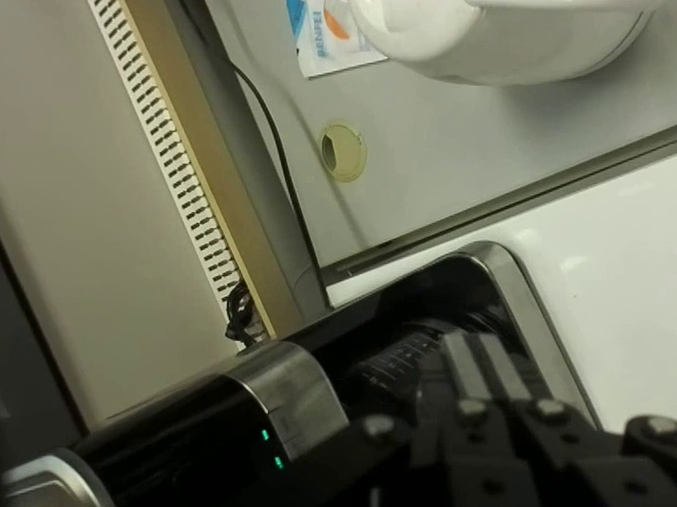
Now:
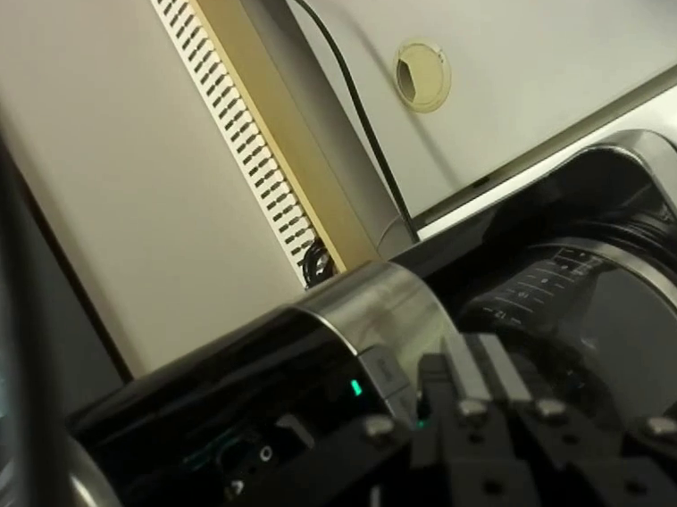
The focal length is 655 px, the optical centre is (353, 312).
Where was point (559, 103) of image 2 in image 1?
[450, 193]
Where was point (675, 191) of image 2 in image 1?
[510, 294]
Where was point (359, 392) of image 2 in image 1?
[267, 438]
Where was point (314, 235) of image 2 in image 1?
[239, 277]
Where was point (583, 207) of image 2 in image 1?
[448, 296]
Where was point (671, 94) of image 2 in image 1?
[516, 219]
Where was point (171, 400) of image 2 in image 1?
[140, 437]
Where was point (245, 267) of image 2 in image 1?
[174, 299]
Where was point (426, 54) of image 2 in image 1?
[347, 135]
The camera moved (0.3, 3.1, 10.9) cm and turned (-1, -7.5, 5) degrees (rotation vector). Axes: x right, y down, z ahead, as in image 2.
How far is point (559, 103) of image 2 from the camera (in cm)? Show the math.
Same point in image 1: (450, 193)
Lens distortion: small
Corrected for the turn = (450, 193) rotated by (1, 7.5, -5) degrees = (529, 166)
Disparity in y = 166 - 103 = 63 px
Pixels from centre = 166 - 312 = -146 px
Depth = (focal length × move down - pixels from centre × move ahead) / disparity = (655 × 3.1 - (-146) × 10.9) / 63 = (2030.5 - (-1591.4)) / 63 = 3621.9 / 63 = 57.5 cm
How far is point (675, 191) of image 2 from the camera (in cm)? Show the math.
Same point in image 1: (510, 294)
Lens distortion: small
Corrected for the turn = (510, 294) rotated by (1, 7.5, -5) degrees = (601, 264)
Disparity in x = 601 - 675 = -74 px
Pixels from centre = 601 - 353 = 248 px
Depth = (focal length × move right - pixels from centre × move ahead) / disparity = (655 × 0.3 - 248 × 10.9) / (-74) = (196.5 - 2703.2) / (-74) = -2506.7 / (-74) = 33.9 cm
